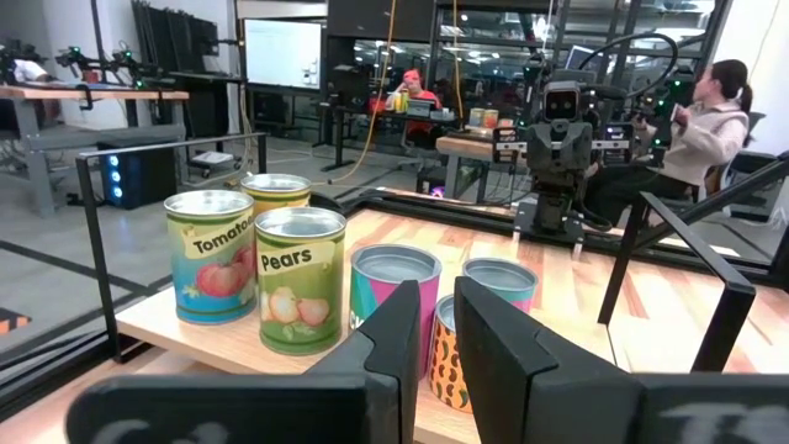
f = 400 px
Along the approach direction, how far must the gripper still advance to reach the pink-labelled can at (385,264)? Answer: 178mm
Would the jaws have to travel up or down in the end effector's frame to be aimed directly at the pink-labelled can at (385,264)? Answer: down
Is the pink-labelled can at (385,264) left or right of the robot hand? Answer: left
